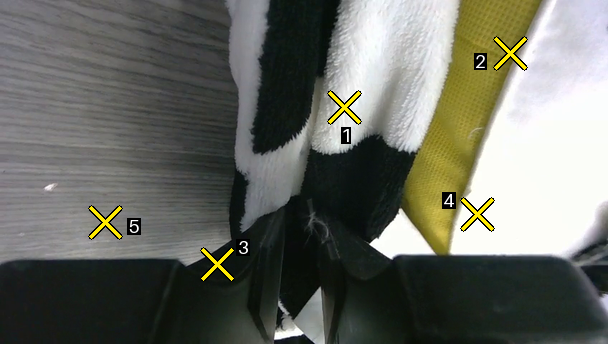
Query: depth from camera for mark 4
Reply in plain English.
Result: Mark 4 appears at a camera distance of 12.7 cm.
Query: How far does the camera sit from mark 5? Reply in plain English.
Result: Mark 5 lies at roughly 10.8 cm from the camera.
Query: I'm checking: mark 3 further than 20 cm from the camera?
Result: No
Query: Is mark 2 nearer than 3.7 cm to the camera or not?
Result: No
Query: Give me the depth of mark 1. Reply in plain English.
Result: The camera is separated from mark 1 by 9.9 cm.
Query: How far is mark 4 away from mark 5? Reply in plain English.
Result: Straight-line distance, mark 4 to mark 5: 14.3 cm.
